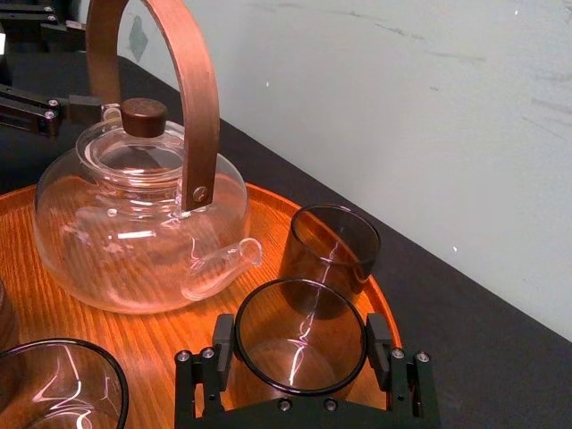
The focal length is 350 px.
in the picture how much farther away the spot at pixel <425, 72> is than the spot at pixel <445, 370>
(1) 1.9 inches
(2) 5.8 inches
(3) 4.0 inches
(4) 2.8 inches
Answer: 4
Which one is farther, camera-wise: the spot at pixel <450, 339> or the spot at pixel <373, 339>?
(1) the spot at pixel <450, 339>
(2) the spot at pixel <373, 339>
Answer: 1
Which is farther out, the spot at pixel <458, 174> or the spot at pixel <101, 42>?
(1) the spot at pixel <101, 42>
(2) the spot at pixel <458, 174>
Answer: 2
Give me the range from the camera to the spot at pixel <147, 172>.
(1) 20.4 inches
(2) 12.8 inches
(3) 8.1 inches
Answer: 3
